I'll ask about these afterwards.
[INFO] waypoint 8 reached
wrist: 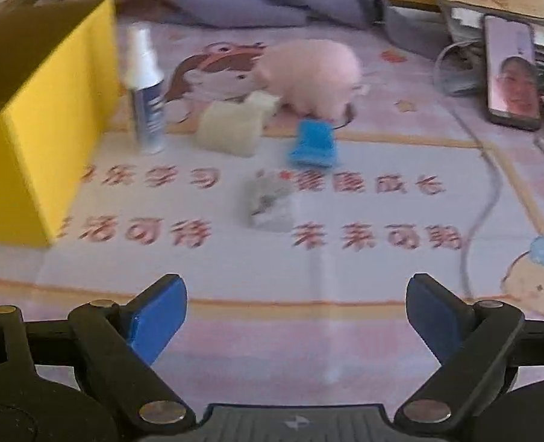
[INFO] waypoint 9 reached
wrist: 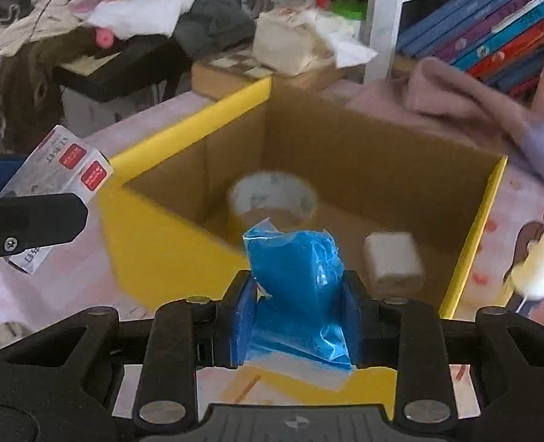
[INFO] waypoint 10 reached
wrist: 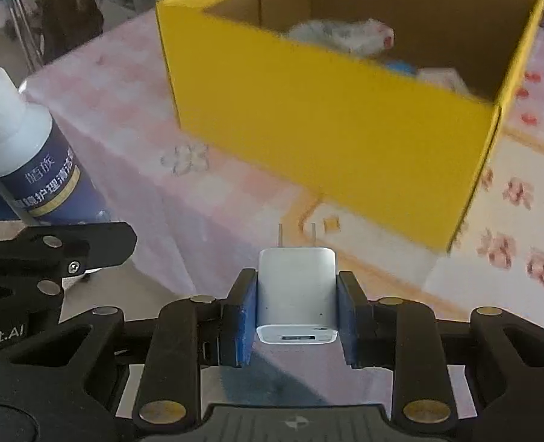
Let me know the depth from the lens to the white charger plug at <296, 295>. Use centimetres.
13.3cm
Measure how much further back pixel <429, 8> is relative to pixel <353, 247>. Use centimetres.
7.7cm
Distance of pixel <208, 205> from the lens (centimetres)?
31.6cm
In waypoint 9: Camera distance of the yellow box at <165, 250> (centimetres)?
27.4cm
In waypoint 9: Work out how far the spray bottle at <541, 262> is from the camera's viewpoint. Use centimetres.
26.9cm
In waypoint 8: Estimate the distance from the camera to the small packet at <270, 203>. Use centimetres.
33.9cm
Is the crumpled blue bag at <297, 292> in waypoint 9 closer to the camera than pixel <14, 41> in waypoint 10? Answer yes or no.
yes
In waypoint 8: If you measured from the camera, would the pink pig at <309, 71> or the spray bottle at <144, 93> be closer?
the spray bottle
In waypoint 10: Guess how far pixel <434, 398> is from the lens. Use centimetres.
6.1cm
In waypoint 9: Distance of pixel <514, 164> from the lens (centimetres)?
54.2cm
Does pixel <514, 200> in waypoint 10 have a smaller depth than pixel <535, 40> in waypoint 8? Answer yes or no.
yes
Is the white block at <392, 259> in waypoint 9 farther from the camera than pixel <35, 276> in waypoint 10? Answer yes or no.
yes
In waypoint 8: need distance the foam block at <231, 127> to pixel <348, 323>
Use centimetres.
19.9cm
